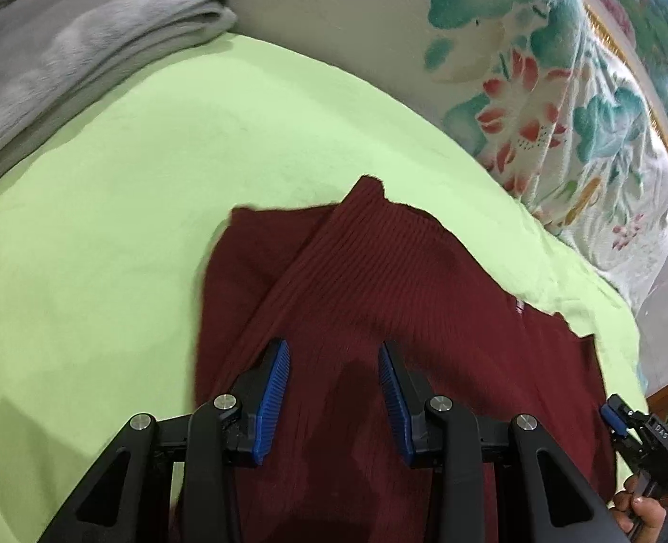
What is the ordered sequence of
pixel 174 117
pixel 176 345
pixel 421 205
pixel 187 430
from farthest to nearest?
pixel 421 205 → pixel 174 117 → pixel 176 345 → pixel 187 430

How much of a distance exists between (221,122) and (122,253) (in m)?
0.126

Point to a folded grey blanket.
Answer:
[54,61]

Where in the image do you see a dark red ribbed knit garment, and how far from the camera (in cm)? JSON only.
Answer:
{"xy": [386, 313], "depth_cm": 16.0}

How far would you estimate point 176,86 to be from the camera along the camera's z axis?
0.610ft

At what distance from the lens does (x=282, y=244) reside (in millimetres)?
158

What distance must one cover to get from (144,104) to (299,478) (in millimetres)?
262

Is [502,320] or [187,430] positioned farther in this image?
[502,320]

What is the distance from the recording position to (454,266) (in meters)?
0.206

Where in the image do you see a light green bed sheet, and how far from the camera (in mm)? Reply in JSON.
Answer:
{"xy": [100, 236], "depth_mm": 120}

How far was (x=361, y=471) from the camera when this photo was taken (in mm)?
113

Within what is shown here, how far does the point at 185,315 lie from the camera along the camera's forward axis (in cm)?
12.7

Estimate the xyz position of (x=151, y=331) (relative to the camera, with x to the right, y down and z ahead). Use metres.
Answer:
(-0.083, 0.027, 0.115)

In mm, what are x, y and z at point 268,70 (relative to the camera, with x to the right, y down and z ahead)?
(-66, -202, 244)

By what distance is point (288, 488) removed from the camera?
3.89 inches

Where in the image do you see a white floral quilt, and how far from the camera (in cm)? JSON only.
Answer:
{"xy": [553, 94], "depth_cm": 26.7}

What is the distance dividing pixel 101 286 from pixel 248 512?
0.121 meters

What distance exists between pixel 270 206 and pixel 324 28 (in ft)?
0.866

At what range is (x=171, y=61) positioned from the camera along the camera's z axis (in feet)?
0.637

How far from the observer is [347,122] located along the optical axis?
0.853ft

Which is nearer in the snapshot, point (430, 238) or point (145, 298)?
point (145, 298)
